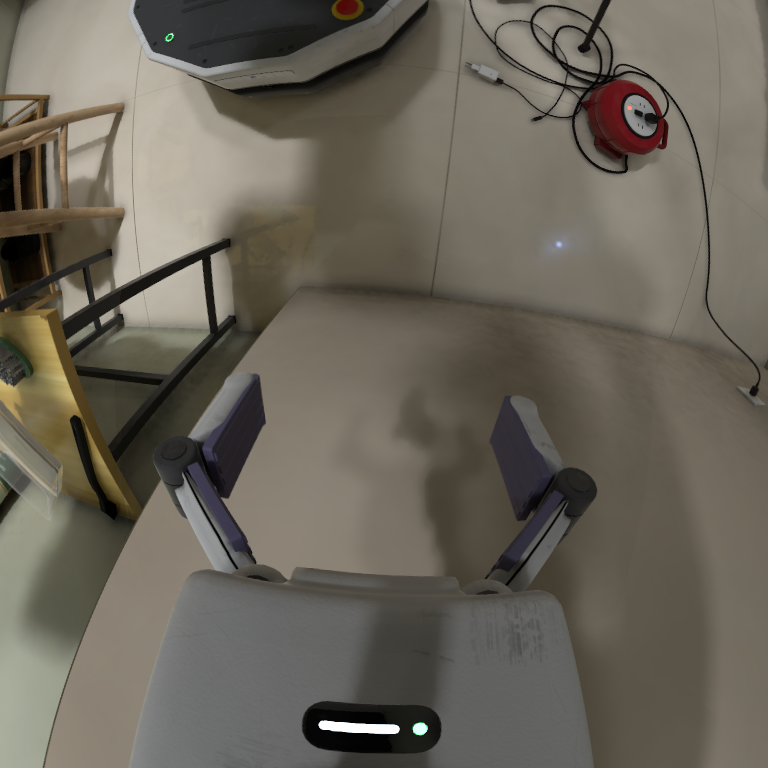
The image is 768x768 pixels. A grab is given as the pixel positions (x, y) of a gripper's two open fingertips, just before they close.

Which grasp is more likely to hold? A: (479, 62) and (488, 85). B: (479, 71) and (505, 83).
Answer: A

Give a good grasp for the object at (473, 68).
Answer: [[478, 84], [492, 64]]

